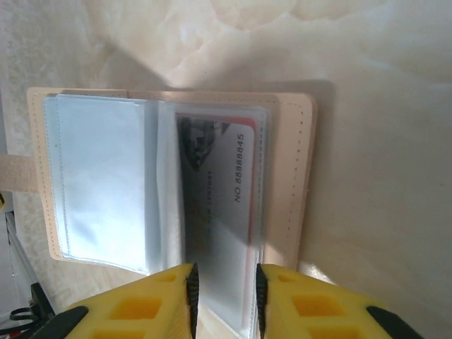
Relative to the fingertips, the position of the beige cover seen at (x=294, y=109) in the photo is higher.
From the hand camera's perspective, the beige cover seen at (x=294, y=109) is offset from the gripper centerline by 5.2 cm up.
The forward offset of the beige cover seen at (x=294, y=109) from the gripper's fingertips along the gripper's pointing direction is 2.1 cm.
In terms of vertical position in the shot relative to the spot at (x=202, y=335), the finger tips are further up.
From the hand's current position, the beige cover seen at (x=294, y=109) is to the right.
